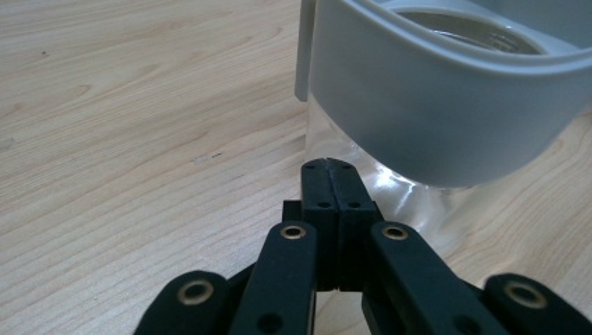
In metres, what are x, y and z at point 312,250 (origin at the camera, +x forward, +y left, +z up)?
(0.067, -0.003, -0.018)

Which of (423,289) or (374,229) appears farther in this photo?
(374,229)

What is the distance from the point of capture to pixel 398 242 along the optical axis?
70 mm

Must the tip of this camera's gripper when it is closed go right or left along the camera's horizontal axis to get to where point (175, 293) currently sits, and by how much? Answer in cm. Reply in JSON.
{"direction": "left", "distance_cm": 3.2}

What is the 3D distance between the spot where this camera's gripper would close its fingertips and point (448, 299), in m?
0.066

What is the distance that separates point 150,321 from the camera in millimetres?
49

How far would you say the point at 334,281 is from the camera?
0.283ft

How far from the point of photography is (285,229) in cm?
7.5

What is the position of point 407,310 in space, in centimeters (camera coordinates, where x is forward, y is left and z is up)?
(5.4, -2.0, -2.6)

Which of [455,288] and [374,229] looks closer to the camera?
[455,288]

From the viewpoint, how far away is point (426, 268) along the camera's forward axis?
6.0cm

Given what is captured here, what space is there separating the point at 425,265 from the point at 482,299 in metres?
0.011

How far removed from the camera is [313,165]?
0.422 ft

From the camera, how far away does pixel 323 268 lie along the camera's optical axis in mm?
85

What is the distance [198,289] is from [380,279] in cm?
3.9

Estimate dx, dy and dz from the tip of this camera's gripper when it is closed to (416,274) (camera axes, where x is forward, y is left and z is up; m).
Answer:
(-0.055, -0.014, -0.013)

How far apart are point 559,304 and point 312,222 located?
0.052m

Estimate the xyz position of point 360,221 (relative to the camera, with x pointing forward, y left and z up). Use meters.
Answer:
(0.081, -0.017, -0.014)

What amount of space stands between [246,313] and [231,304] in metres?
0.011

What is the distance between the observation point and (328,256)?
8.4 cm

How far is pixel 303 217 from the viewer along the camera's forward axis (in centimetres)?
8.4

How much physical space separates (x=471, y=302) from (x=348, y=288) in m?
0.039

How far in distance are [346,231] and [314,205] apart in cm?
1.1
